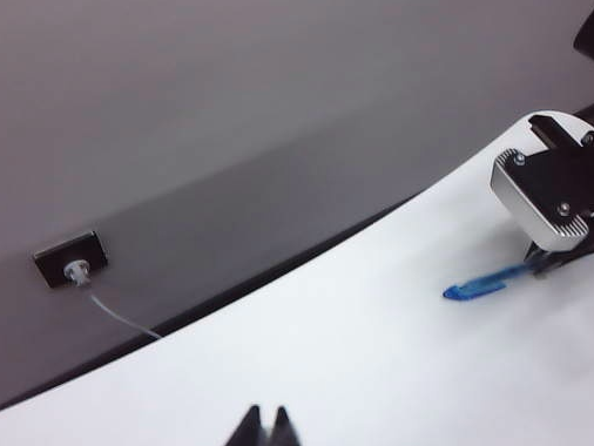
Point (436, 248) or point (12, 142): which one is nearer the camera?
Point (436, 248).

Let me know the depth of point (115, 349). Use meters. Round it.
About 1.02 metres.

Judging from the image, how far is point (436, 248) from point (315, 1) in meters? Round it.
About 0.40 metres.

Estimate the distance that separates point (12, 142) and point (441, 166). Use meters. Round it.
About 0.88 metres.

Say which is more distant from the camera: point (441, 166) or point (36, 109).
Point (441, 166).

